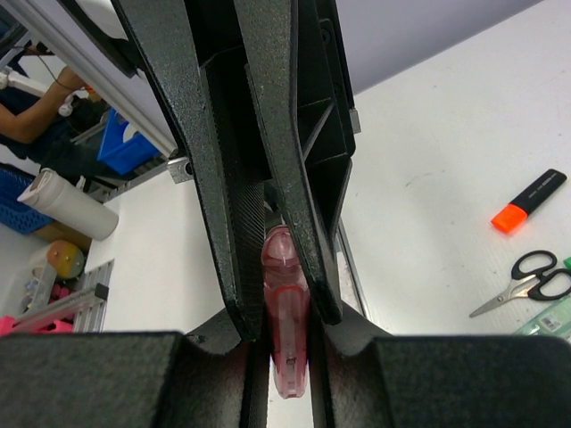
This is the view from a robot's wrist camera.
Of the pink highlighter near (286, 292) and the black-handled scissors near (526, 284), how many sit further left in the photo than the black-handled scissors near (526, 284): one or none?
One.
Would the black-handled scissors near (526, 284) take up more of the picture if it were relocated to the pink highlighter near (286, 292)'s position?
Yes.
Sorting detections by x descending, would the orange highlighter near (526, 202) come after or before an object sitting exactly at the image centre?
Before.
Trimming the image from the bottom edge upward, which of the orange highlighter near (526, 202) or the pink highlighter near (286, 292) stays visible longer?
The orange highlighter.
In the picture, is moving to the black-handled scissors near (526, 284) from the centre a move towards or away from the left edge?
Away from.
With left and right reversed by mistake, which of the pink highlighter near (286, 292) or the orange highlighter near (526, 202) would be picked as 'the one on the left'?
The orange highlighter.
